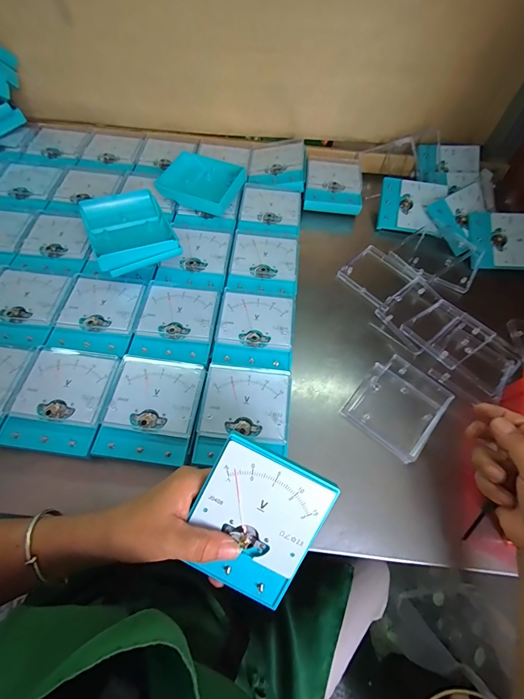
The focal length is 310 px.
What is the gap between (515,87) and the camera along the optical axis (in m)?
0.520

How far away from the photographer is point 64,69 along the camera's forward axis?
53.7 cm

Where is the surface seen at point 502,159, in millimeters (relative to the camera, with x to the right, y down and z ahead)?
(447, -352, 580)

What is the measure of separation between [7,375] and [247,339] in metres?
0.280

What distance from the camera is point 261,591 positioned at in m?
0.252

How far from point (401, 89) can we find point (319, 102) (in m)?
0.139

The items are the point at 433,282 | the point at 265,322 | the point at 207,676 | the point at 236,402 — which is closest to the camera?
the point at 207,676

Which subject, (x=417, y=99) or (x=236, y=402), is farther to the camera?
(x=417, y=99)

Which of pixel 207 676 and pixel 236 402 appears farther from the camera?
pixel 236 402

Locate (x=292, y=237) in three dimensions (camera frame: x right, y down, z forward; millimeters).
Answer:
(48, -175, 487)

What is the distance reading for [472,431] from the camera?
31.4 centimetres

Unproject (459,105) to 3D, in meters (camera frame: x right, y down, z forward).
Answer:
(0.339, -0.419, 0.537)

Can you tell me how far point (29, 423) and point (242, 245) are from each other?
350 millimetres

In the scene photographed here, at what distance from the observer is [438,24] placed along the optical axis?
46.4 cm

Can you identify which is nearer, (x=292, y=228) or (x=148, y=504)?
(x=148, y=504)

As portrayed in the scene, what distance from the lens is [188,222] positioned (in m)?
0.500

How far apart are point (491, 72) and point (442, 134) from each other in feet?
0.313

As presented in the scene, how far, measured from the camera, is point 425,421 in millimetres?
387

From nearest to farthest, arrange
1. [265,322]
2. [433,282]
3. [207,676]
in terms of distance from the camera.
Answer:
1. [207,676]
2. [265,322]
3. [433,282]

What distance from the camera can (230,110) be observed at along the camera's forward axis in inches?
22.57

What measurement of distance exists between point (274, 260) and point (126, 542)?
378 mm

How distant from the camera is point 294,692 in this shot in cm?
39.9

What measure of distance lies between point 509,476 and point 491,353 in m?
0.217
